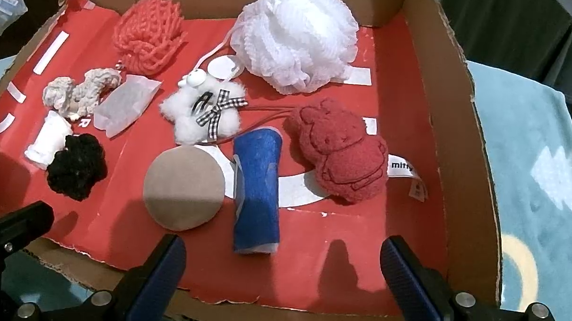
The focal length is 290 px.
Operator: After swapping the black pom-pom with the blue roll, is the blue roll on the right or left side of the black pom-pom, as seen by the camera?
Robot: left
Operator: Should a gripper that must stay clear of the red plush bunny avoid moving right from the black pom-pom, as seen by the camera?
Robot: yes
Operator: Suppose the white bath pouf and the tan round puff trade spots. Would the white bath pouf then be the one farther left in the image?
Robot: yes
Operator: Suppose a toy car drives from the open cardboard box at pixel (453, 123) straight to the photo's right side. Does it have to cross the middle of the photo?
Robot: no
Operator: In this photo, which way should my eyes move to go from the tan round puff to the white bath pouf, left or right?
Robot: right
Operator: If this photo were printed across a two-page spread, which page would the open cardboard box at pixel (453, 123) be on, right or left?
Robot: right
